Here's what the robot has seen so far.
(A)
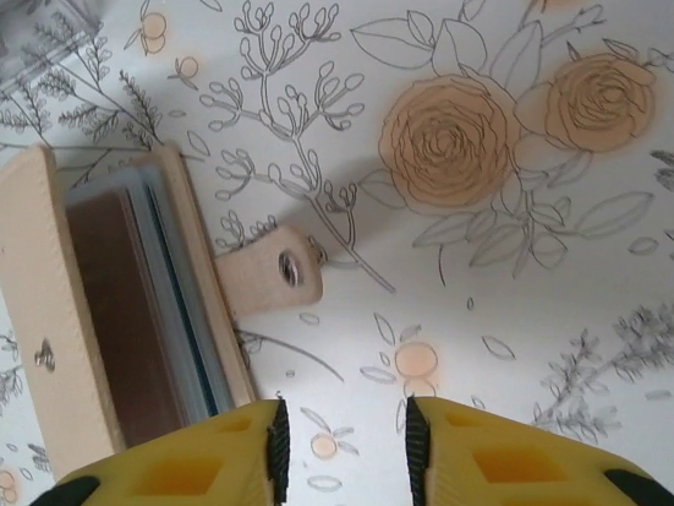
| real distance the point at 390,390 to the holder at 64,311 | 93 millimetres. |
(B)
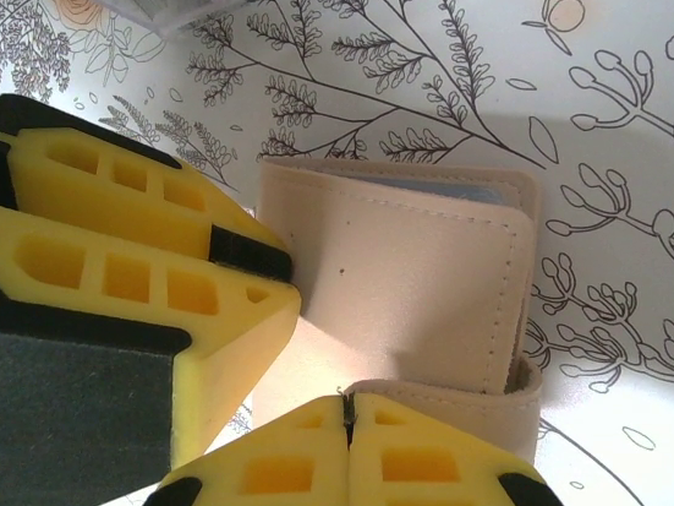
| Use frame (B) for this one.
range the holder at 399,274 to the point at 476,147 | 38 millimetres. |
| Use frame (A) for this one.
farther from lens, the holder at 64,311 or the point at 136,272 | The point at 136,272. |
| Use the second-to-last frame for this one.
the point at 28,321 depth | 131 millimetres. |
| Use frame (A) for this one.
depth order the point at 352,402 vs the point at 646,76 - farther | The point at 352,402. |
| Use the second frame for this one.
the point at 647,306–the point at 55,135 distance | 129 millimetres. |
